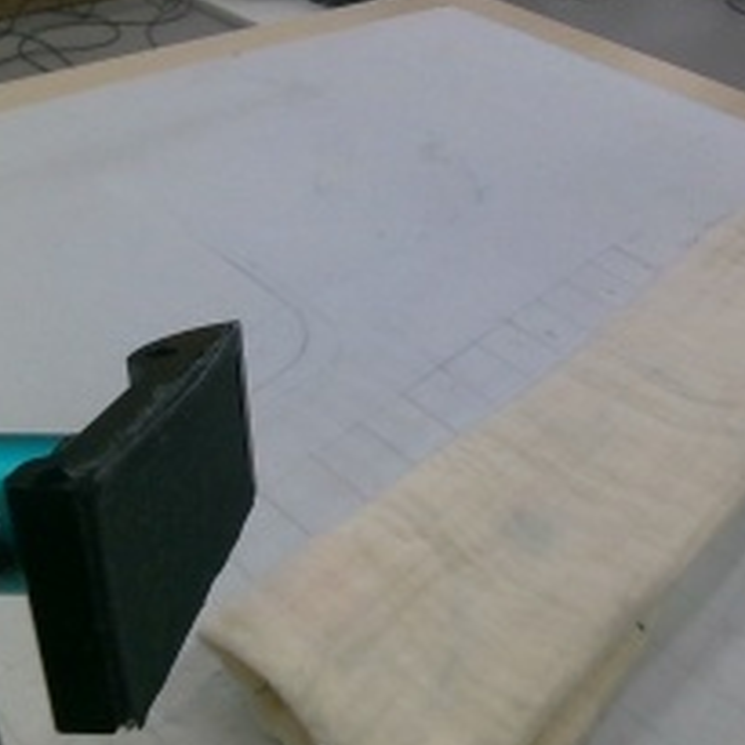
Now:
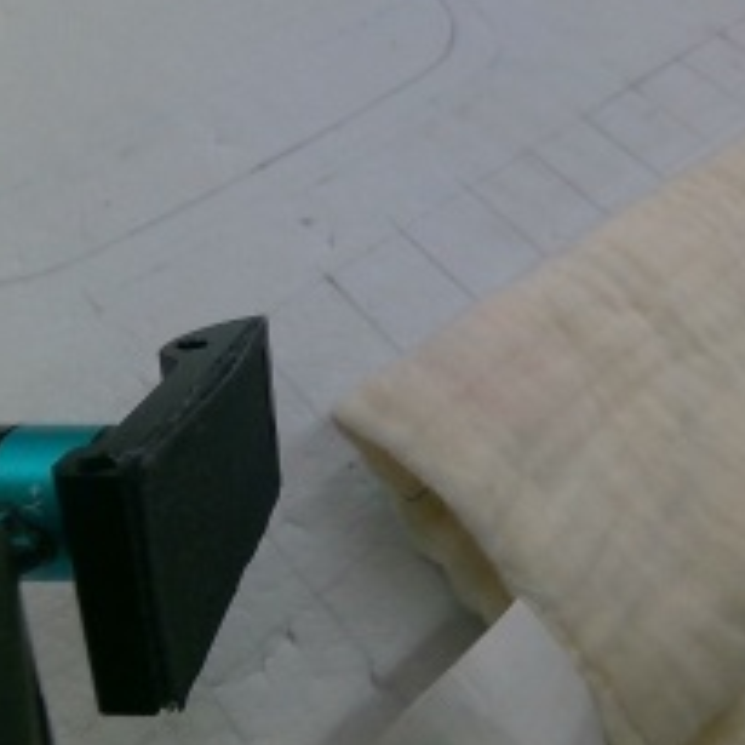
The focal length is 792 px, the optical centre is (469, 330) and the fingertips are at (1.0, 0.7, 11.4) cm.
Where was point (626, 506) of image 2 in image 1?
[408, 678]
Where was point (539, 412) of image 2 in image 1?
[343, 616]
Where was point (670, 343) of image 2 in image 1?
[445, 559]
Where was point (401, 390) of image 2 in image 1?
[245, 610]
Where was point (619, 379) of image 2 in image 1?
[407, 588]
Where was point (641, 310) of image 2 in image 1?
[423, 537]
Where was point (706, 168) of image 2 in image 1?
[478, 428]
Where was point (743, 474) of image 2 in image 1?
[493, 647]
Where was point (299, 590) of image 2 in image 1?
out of view
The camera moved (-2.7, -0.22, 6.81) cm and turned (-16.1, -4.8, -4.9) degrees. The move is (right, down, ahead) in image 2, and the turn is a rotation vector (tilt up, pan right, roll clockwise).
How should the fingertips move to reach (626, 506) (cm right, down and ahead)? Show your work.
Same point in image 1: (408, 678)
Lens distortion: small
Without the rotation = (408, 678) rotated by (16.1, 4.8, 4.9) degrees = (459, 432)
Disparity in x = 459 - 626 = -167 px
Pixels from centre = 459 - 469 = -10 px
Depth = (focal length · move right - pixels from centre · move ahead) / disparity = (792 · (-2.7) - (-10) · 6.81) / (-167) = (-2138.4 - (-68.1)) / (-167) = -2070.3 / (-167) = 12.4 cm
Right of the camera = (x - centre x) · depth / focal length = (626 - 469) · 12.4 / 792 = 2.5 cm
Down from the camera = (y - centre y) · depth / focal length = (506 - 330) · 12.4 / 792 = 2.8 cm
Offset = (right, down, depth) - fingertips = (2.5, 2.8, 12.4) - (1.0, 0.7, 11.4) = (1.5, 2.1, 1.0) cm
Between the fingers? no
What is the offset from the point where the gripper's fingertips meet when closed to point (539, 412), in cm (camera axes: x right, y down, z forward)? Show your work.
Same point in image 1: (343, 616)
Lens distortion: small
Without the rotation = (343, 616) rotated by (16.1, 4.8, 4.9) degrees = (403, 372)
Disparity in x = 403 - 539 = -136 px
Pixels from centre = 403 - 469 = -66 px
Depth = (focal length · move right - pixels from centre · move ahead) / disparity = (792 · (-2.7) - (-66) · 6.81) / (-136) = (-2138.4 - (-449.46)) / (-136) = -1688.94 / (-136) = 12.4 cm
Right of the camera = (x - centre x) · depth / focal length = (539 - 469) · 12.4 / 792 = 1.1 cm
Down from the camera = (y - centre y) · depth / focal length = (412 - 330) · 12.4 / 792 = 1.3 cm
Offset = (right, down, depth) - fingertips = (1.1, 1.3, 12.4) - (1.0, 0.7, 11.4) = (0.1, 0.6, 1.0) cm
Between the fingers? maybe
